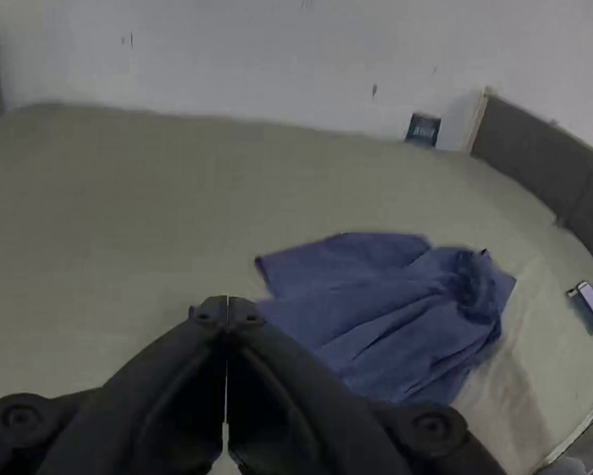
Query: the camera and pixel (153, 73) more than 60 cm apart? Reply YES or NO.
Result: YES
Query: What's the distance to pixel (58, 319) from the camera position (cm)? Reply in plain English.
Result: 27.5 cm from the camera.
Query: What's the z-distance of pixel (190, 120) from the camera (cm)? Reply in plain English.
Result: Estimated at 88.6 cm.
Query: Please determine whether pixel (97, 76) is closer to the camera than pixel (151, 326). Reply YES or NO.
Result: NO
